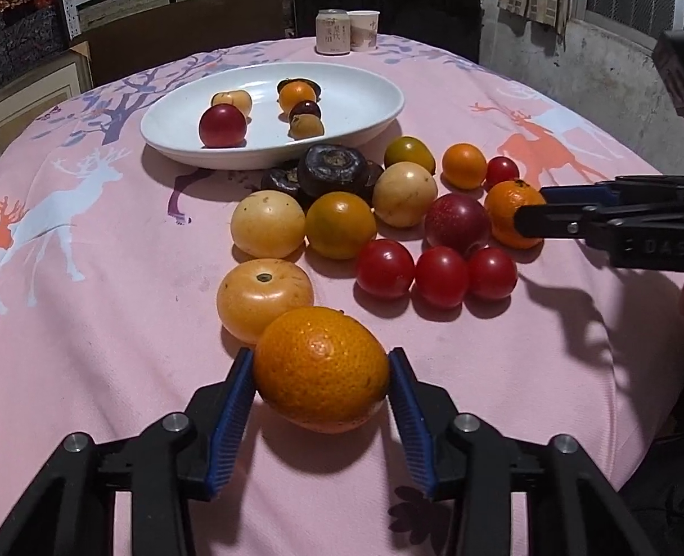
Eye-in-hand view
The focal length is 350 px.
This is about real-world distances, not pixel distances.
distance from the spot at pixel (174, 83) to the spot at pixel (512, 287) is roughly 0.586 m
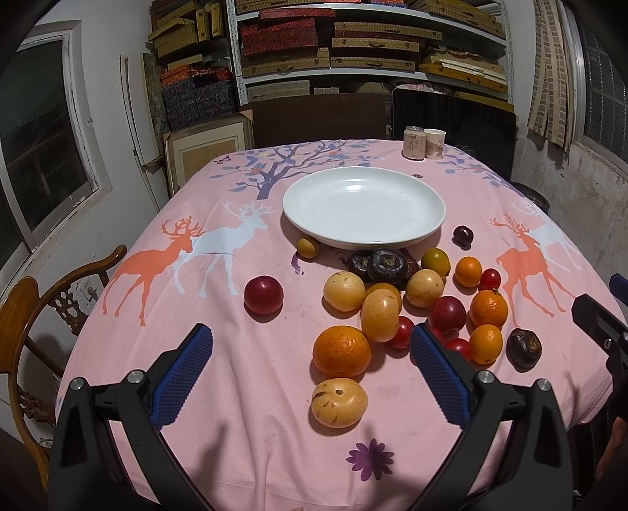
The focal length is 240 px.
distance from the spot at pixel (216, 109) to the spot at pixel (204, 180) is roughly 1.156 m
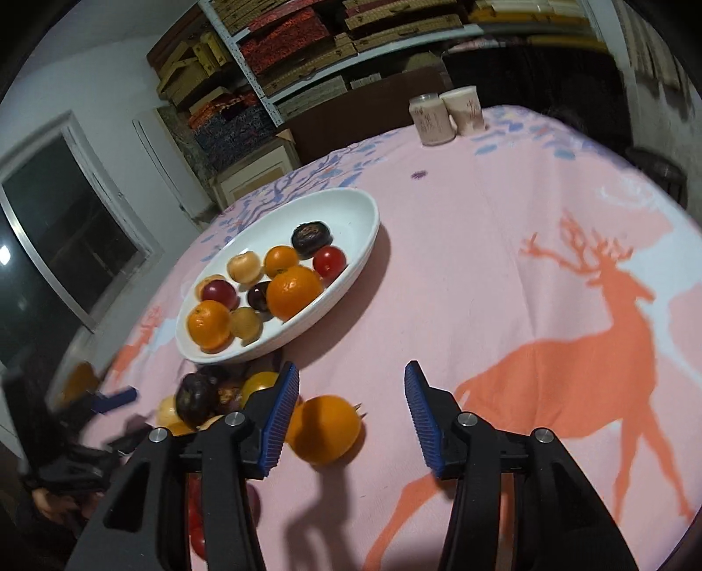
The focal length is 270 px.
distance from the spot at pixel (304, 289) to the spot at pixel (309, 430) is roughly 0.101 m
